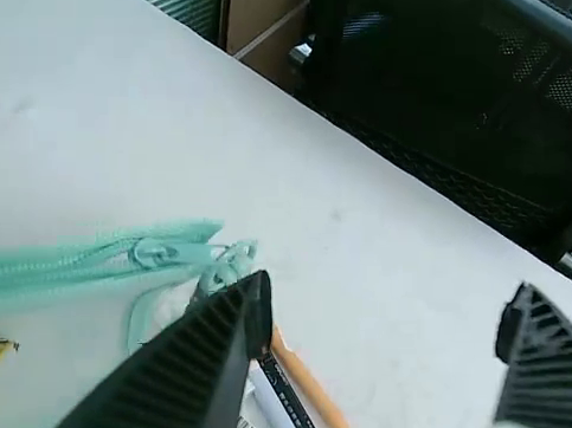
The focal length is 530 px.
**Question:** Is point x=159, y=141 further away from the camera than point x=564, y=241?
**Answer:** No.

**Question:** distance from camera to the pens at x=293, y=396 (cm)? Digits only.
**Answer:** 36.0

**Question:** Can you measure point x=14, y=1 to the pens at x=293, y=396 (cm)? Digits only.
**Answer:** 44.5

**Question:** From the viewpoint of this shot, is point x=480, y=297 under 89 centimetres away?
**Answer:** Yes.

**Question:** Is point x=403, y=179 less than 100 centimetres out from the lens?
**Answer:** Yes.

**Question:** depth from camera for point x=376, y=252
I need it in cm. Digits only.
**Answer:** 45.9

